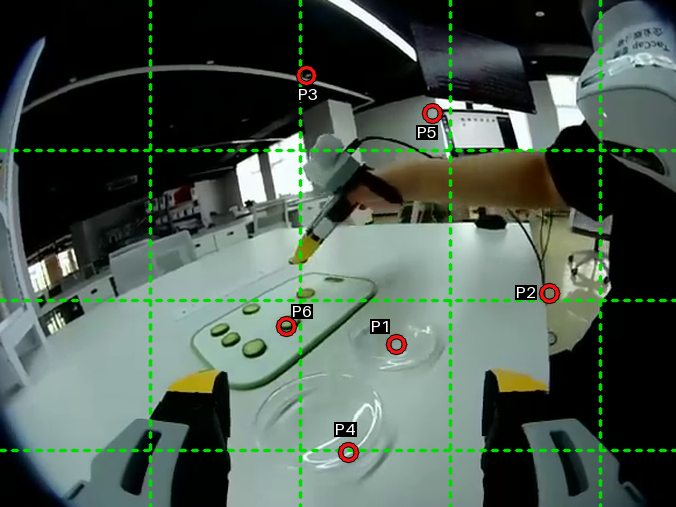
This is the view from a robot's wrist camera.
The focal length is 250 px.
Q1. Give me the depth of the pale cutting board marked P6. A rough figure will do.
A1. roughly 1 foot

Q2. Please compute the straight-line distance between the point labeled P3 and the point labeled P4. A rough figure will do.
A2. roughly 13 feet

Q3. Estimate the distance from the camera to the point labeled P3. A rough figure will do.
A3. roughly 10 feet

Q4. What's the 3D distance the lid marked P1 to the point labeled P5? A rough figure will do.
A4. roughly 16 feet

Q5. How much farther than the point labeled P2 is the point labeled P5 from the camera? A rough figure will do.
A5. roughly 8 feet

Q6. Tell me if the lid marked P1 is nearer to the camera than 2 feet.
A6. yes

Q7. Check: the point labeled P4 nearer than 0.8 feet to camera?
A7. yes

